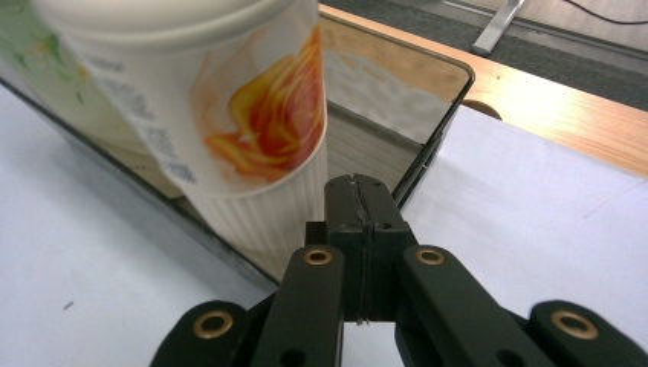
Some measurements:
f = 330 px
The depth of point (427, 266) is 0.07m.
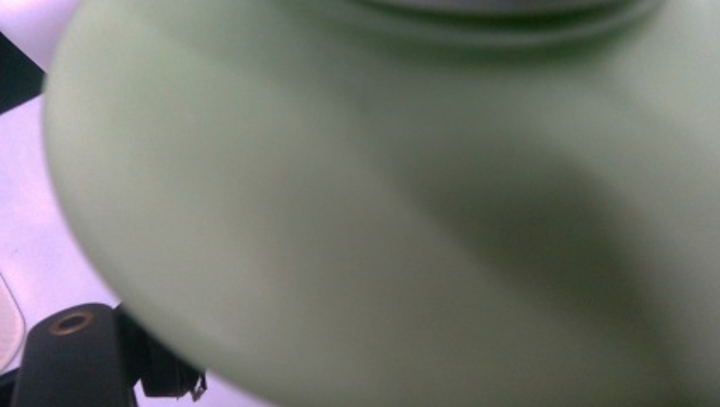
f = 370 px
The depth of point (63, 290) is 0.25m.
